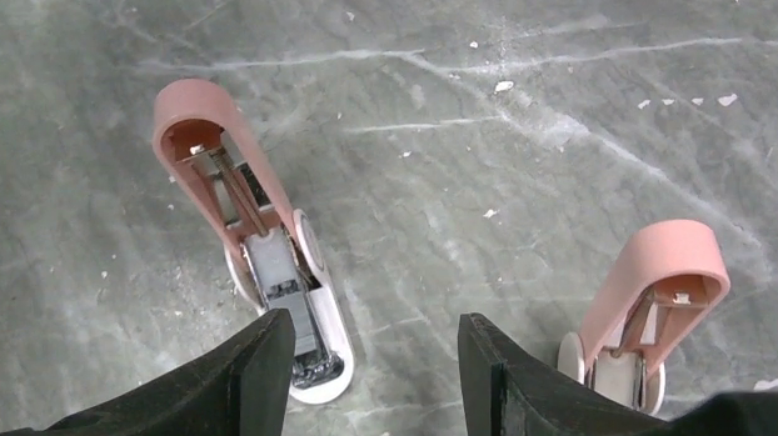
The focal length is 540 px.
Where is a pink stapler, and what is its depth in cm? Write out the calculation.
Position in the image: (664, 287)
Edges: (605, 282), (690, 331)
Apparent span = √((690 - 605)² + (331 - 282)²) = 98 px
Actual span ≈ 2.6 cm
Depth = focal length × actual span / apparent span = 540 × 2.6 / 98 = 14.3 cm
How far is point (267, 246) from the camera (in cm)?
18.2
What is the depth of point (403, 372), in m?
0.196
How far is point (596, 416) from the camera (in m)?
0.074
